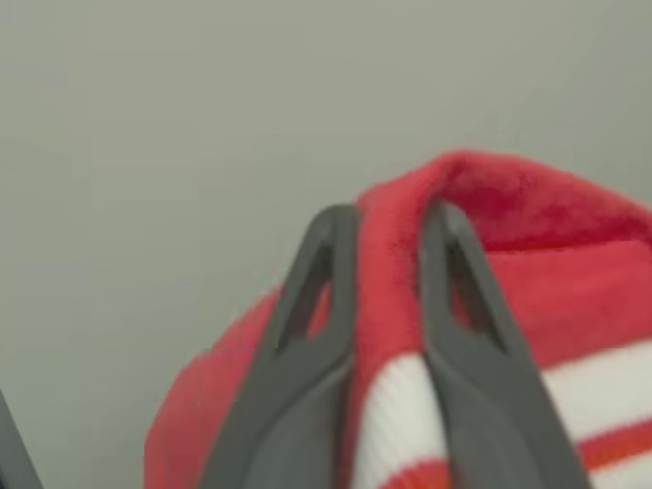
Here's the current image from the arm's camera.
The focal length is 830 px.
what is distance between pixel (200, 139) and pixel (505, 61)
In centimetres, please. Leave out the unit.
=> 31.8
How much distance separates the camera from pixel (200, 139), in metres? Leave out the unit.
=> 0.560
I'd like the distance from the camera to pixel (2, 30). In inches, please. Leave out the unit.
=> 18.0
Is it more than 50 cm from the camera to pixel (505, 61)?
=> yes
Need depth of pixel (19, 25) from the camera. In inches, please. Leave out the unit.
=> 18.2
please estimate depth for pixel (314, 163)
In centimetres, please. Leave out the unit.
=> 63.1
